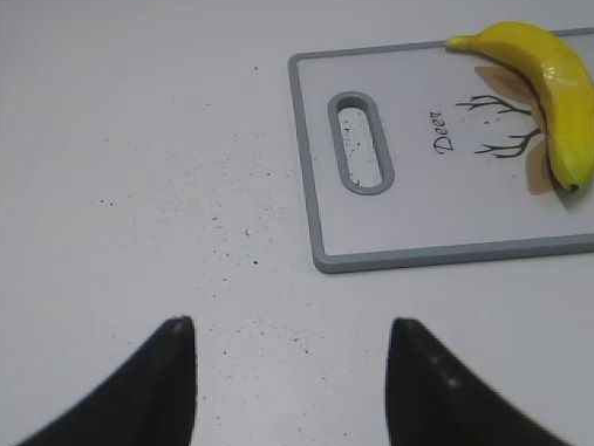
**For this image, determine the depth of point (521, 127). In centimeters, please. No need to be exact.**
about 45 centimeters

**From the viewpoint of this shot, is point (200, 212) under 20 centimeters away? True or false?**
false

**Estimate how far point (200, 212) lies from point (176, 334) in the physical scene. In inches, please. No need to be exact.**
about 13 inches

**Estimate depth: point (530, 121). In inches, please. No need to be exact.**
about 18 inches

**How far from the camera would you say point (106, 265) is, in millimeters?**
about 400 millimeters

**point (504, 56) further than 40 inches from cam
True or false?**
false

